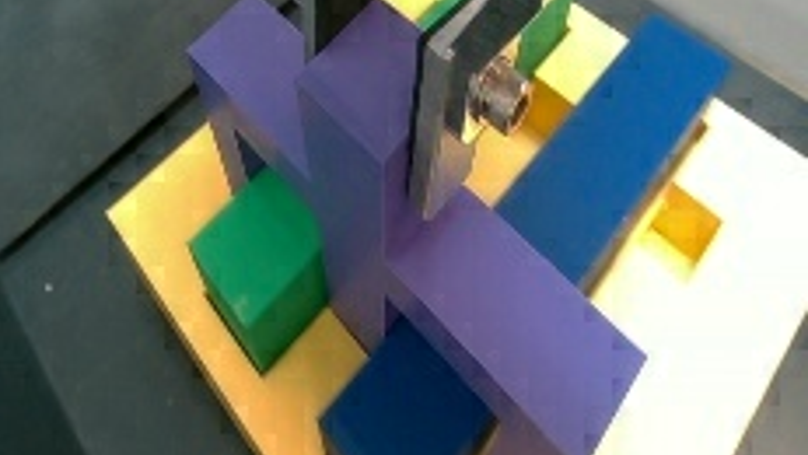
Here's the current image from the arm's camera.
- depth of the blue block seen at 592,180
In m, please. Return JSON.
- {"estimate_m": 0.203}
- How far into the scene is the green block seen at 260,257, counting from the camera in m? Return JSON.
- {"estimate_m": 0.197}
